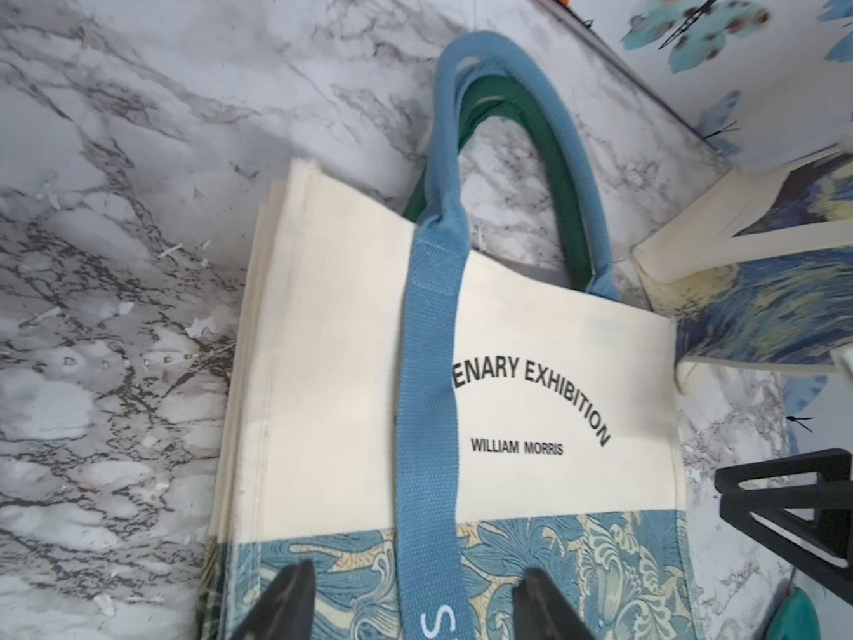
Judging sizes from this photo as if everything were the same distance away, would you underestimate or overestimate the size of the blue strap near 438,623 relative to the green strap near 498,96?
A) underestimate B) overestimate

B

If the true camera distance of the green strap near 498,96 were mistakenly recorded as the distance of the blue strap near 438,623, would the recorded value for the blue strap near 438,623 be too high or too low?
A) too high B) too low

A

Suppose you tipped the photo onto its side so its top edge faced right. Which of the green strap near 498,96 or the blue strap near 438,623 would sit nearer the right edge?
A) the green strap B) the blue strap

A

